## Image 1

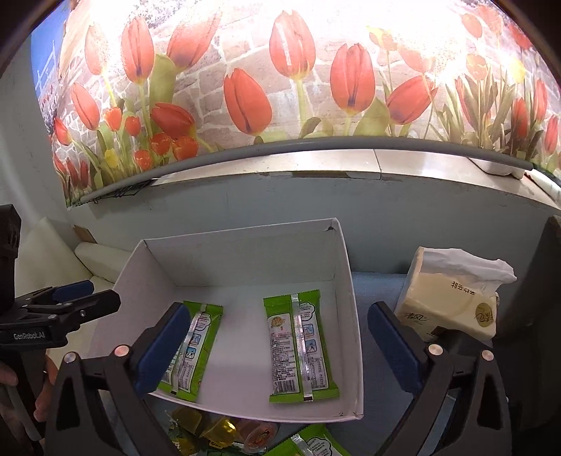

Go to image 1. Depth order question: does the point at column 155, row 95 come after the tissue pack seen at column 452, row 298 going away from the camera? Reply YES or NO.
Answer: YES
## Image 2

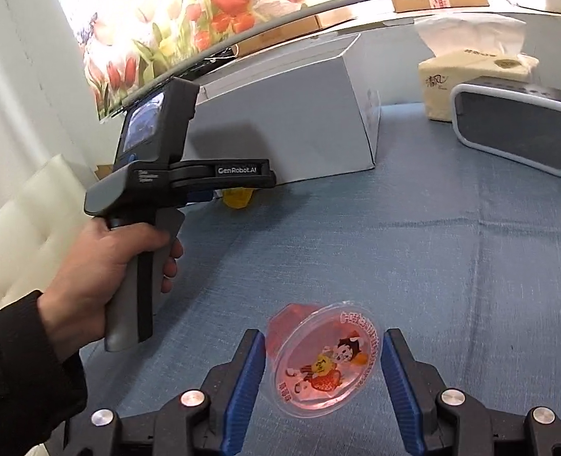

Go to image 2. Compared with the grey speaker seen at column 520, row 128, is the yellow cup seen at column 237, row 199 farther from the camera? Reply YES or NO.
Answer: YES
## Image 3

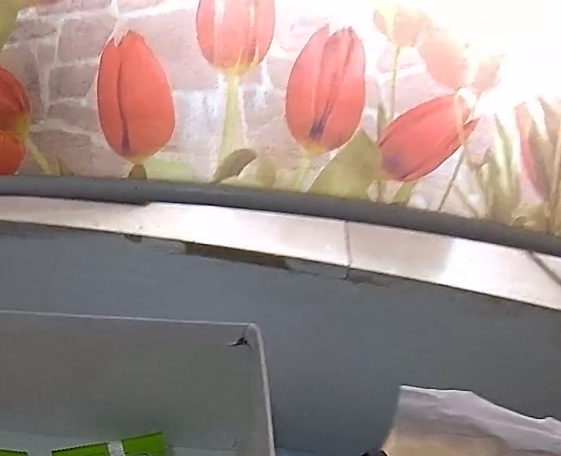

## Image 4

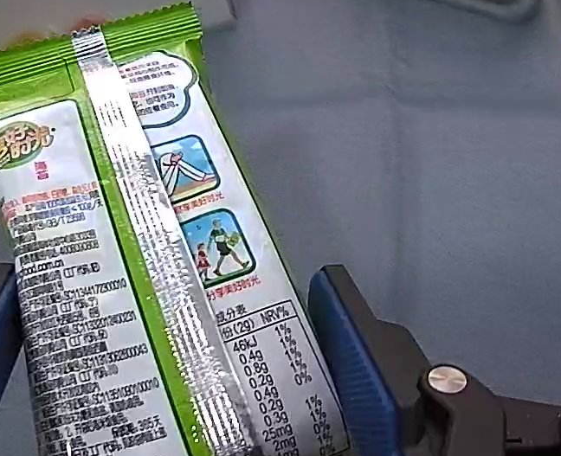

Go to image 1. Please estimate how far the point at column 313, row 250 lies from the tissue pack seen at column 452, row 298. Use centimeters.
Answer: Somewhere around 18.4 cm.
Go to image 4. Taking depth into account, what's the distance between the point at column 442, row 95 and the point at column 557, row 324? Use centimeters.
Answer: They're about 13.8 cm apart.
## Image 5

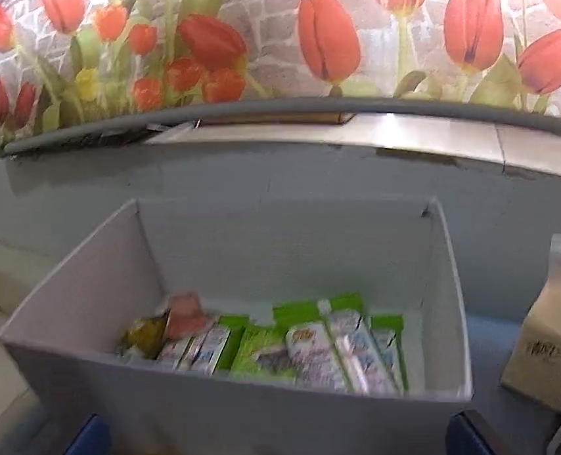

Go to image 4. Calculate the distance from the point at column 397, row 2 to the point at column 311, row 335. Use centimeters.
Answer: Straight line: 28.5 cm.
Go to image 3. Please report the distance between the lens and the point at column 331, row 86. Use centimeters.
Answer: Estimated at 36.6 cm.
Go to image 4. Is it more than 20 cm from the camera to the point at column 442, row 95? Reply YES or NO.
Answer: YES
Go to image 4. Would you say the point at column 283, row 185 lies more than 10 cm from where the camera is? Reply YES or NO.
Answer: YES
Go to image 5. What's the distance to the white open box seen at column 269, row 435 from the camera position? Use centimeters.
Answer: I'd say 18.9 cm.
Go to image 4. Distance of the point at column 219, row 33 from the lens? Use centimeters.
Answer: That's 33.9 cm.
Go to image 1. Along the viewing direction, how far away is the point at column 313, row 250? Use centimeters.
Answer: 27.4 cm.
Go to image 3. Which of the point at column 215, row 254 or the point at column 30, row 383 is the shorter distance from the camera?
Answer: The point at column 30, row 383.
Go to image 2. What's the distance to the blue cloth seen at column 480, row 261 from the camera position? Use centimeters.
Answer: That's 17.4 cm.
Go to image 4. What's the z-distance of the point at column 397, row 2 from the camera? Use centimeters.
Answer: About 32.8 cm.
